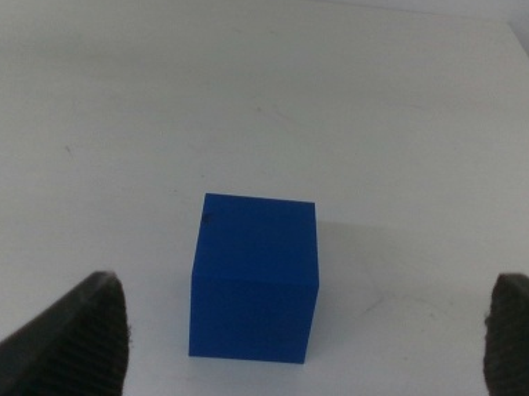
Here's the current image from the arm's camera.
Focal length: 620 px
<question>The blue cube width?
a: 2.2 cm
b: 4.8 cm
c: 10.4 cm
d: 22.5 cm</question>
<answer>b</answer>
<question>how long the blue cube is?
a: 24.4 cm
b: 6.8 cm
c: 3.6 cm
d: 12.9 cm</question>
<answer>b</answer>
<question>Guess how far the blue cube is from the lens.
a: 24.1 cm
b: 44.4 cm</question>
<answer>a</answer>
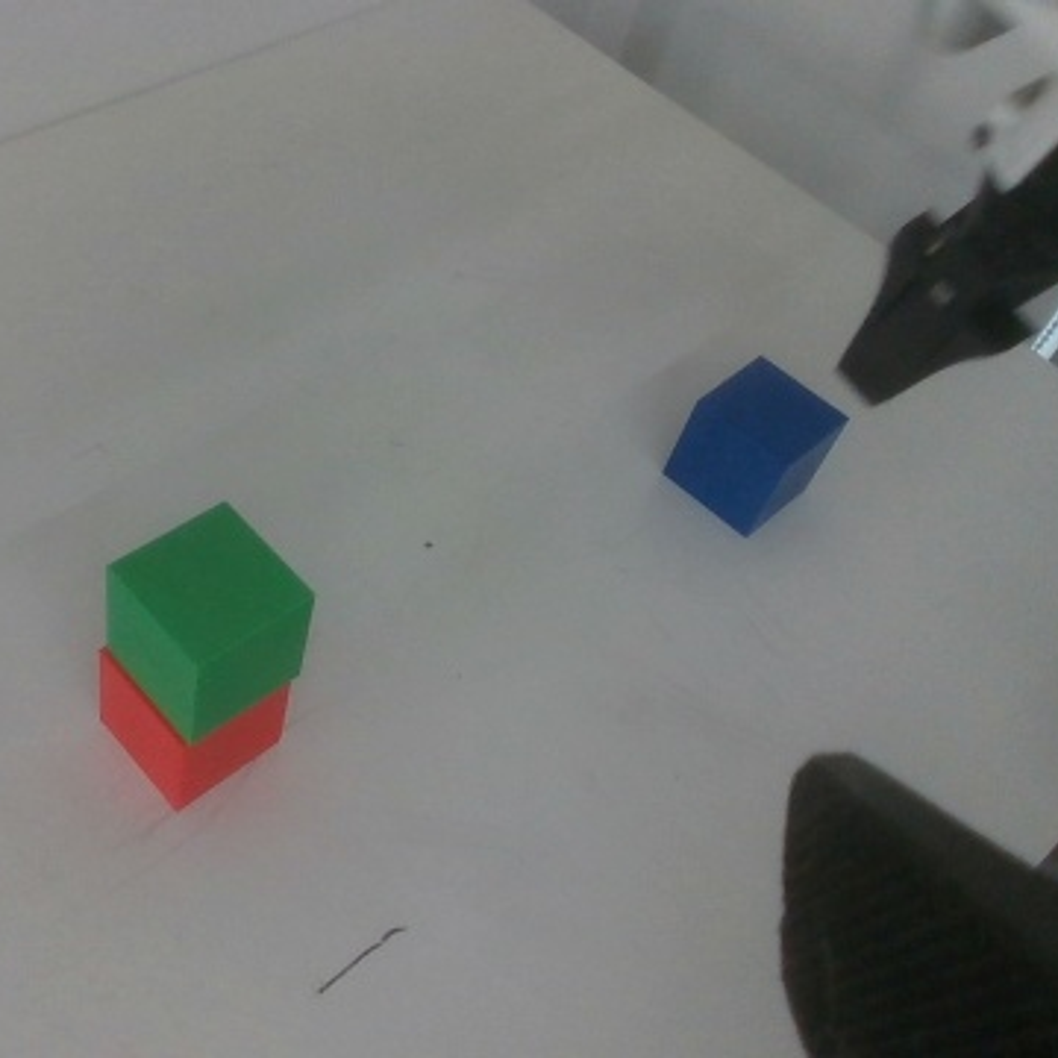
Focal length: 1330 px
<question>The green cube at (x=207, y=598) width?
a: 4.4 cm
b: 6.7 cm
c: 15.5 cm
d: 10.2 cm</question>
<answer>b</answer>
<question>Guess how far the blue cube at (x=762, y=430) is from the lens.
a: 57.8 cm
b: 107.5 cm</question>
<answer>a</answer>
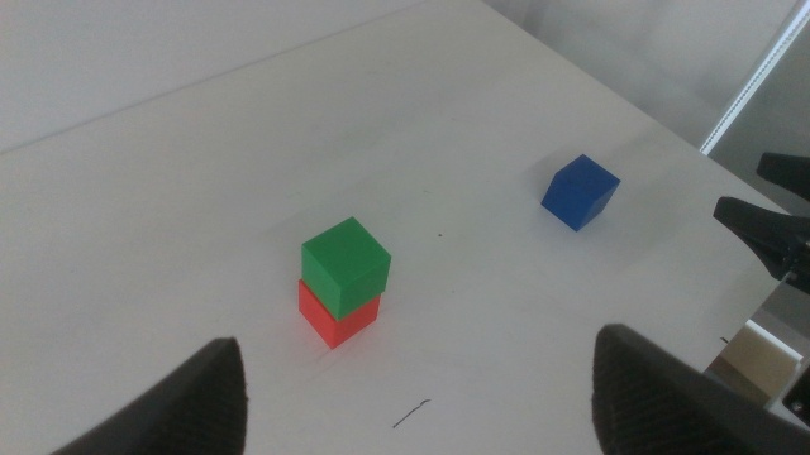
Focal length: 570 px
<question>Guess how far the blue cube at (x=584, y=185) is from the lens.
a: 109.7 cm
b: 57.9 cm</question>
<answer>b</answer>
